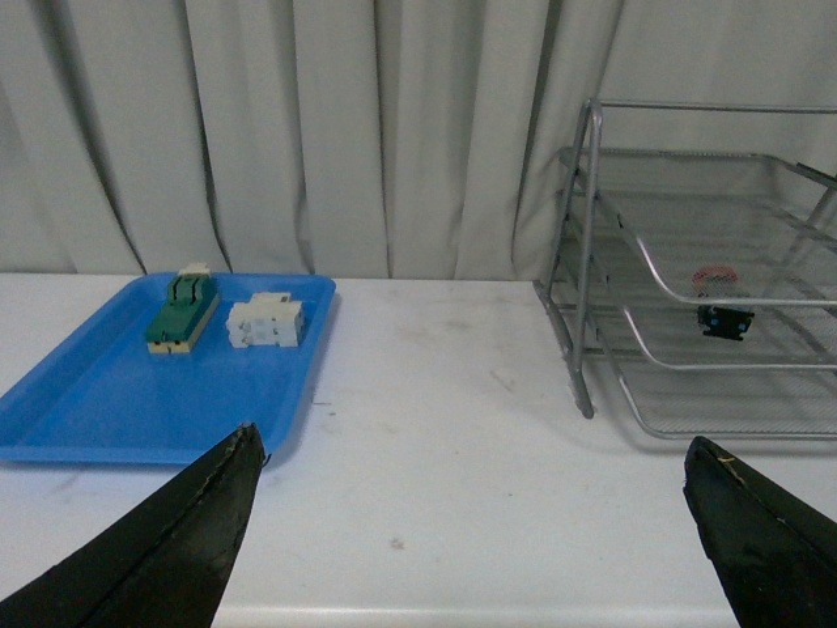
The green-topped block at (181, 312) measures 55 mm across.
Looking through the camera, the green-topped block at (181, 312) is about 591 mm away.
